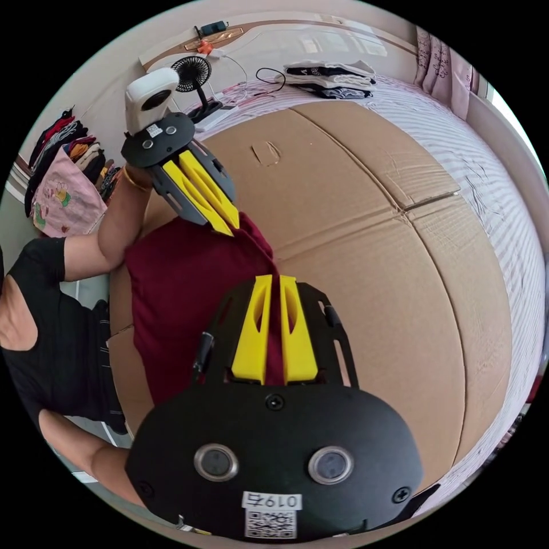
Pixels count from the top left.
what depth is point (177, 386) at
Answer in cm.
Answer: Depth: 25.1 cm.
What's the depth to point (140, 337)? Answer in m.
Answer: The camera is 0.297 m from point (140, 337).
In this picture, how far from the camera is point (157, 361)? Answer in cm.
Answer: That's 27.4 cm.
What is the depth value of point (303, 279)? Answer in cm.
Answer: 28.3 cm.
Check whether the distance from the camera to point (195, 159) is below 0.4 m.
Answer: yes
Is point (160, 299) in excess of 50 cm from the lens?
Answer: no
